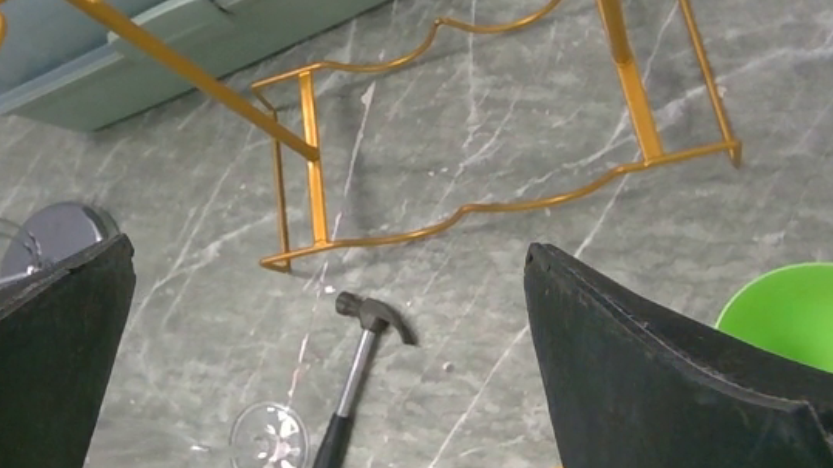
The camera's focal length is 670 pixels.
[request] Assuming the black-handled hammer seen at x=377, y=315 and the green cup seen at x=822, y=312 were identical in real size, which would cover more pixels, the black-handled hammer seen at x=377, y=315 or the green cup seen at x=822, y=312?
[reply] the green cup
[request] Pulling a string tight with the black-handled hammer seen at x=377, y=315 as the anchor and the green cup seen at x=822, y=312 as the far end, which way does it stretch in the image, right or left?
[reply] right
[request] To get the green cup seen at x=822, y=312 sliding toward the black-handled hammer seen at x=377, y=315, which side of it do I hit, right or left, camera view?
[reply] right
